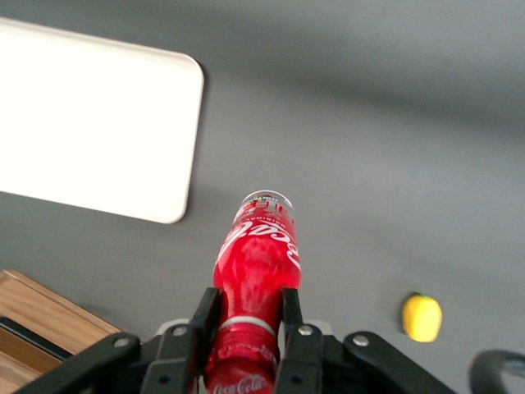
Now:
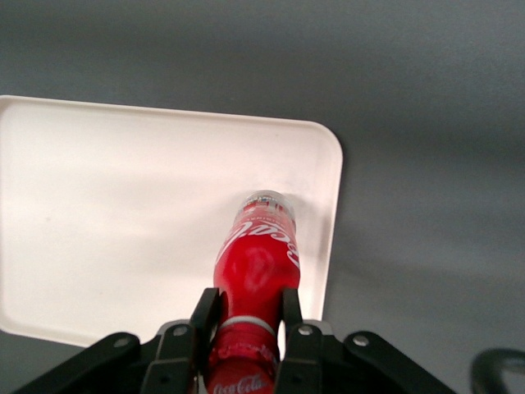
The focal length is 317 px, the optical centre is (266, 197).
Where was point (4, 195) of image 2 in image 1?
out of view
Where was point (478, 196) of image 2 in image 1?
[283, 111]
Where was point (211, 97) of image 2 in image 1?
[123, 33]
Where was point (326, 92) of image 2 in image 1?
[196, 37]
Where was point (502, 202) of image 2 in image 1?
[296, 116]
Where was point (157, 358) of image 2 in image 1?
on the gripper
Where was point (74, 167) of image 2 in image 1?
[27, 71]
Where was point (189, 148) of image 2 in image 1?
[108, 66]
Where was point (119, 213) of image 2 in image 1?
[59, 106]
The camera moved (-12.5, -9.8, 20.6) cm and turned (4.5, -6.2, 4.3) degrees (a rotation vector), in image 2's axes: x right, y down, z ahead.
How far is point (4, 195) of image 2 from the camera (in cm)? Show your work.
Match in image 1: out of view, so can't triangulate
Depth by eye ≈ 34.6 cm
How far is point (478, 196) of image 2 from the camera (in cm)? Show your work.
Match in image 1: (283, 111)
Lens distortion: small
With the camera's turn undone = (283, 111) rotated by (-4.5, 6.2, -4.3) degrees = (312, 134)
Parallax in x = 312 − 478 = -166 px
Pixels from centre = 312 − 266 = 46 px
Depth = (focal length × move right − pixels from centre × move ahead) ÷ parallax = (317 × (-12.5) − 46 × 20.6) ÷ (-166) = (-3962.5 − 947.6) ÷ (-166) = -4910.1 ÷ (-166) = 29.6 cm
